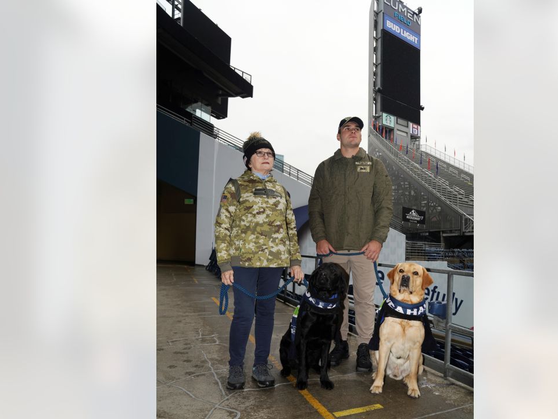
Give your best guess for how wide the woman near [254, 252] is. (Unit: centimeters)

Approximately 54.3 centimeters

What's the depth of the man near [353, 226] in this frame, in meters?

Approximately 3.313 meters

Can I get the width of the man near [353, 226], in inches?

Approximately 23.1 inches

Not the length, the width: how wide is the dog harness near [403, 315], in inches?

Approximately 13.8 inches

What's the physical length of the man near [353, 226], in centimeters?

Approximately 188.1 centimeters

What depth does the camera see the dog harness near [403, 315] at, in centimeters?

Approximately 283.1 centimeters

